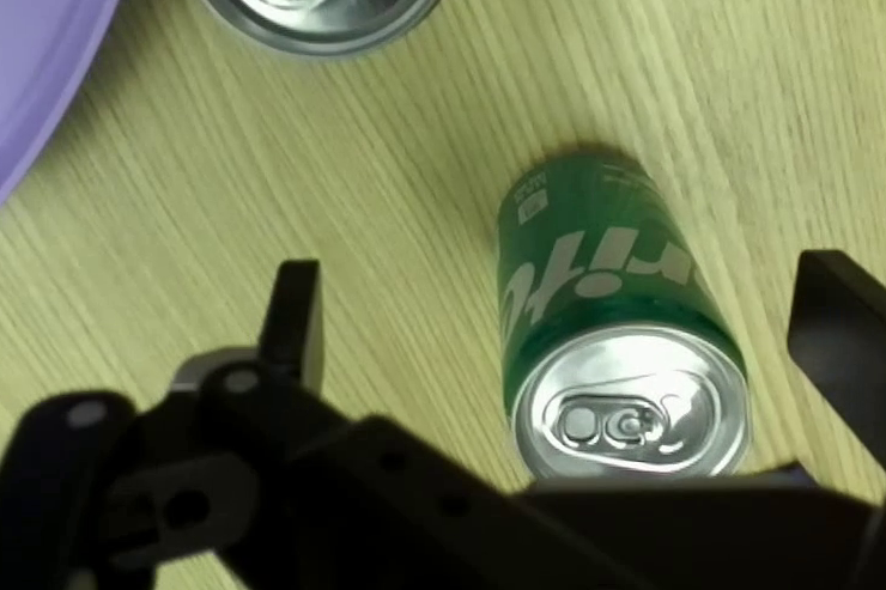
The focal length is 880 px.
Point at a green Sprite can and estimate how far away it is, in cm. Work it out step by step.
Location: (621, 358)
Edge pixels: (502, 319), (716, 308)
Span in pixels = sqrt((716 - 502)**2 + (319 - 308)**2) = 214 px
True span ~ 5.1 cm
Depth = focal length * true span / span in pixels = 880 * 5.1 / 214 = 21.0 cm
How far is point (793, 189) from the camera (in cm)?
27.8
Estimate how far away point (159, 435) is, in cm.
11.3
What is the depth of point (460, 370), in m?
0.315
